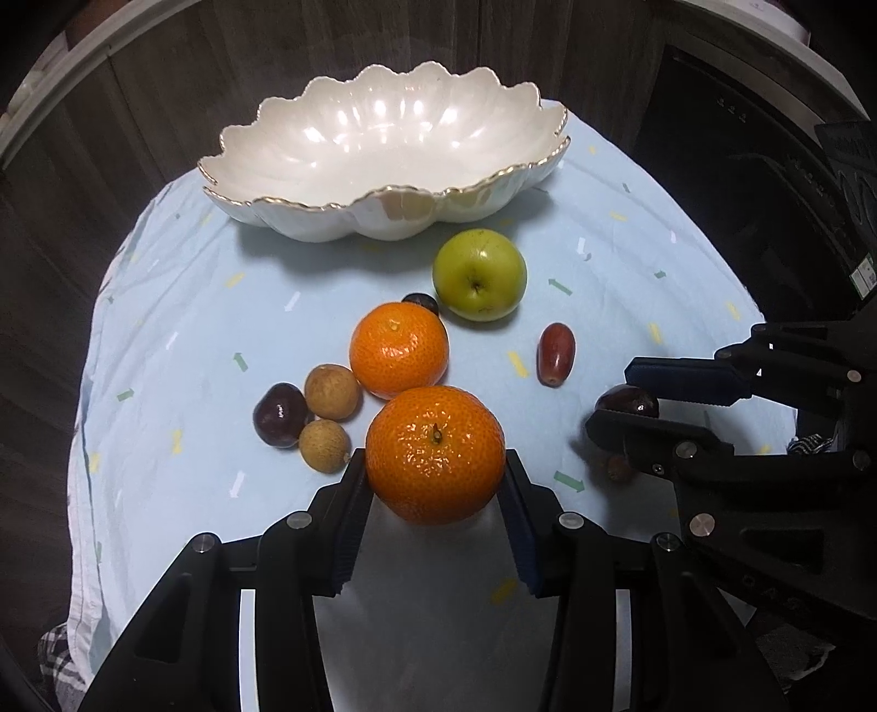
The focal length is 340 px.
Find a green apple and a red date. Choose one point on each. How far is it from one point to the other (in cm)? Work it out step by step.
Green apple: at (480, 274), depth ≈ 15.2 cm
Red date: at (557, 354), depth ≈ 15.6 cm
Offset in the image plane ≈ 5.3 cm
Depth offset = 15.6 - 15.2 = 0.4 cm
Straight-line distance = √(offset in the image plane² + depth offset²) = √(5.3² + 0.4²) = 5.3 cm
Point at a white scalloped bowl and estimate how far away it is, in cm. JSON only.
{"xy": [384, 211], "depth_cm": 14.9}
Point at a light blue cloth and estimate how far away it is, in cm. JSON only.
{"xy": [209, 307], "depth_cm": 18.9}
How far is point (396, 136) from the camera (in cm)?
27.6
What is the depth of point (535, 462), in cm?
14.5
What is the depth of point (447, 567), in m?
0.125
